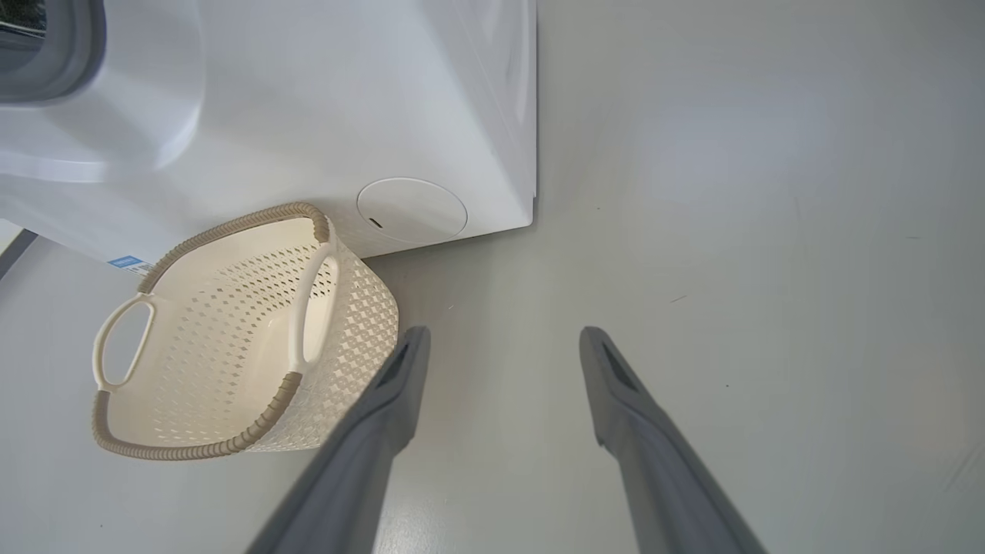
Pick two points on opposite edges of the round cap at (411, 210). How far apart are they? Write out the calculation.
Real size ≈ 10.4 cm
Endpoints: (359, 194), (463, 226)
Apparent size = √((463 - 359)² + (226 - 194)²) = 109 px
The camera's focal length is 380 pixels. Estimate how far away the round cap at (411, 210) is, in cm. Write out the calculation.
Distance from the camera = focal length · real size / apparent size = 380 · 10.4 / 109 = 36.3 cm
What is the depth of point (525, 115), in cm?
39.8
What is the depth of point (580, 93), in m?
0.459
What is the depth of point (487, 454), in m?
0.324
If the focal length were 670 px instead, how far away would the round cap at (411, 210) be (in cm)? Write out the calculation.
Distance from the camera = focal length · real size / apparent size = 670 · 10.4 / 109 = 63.9 cm
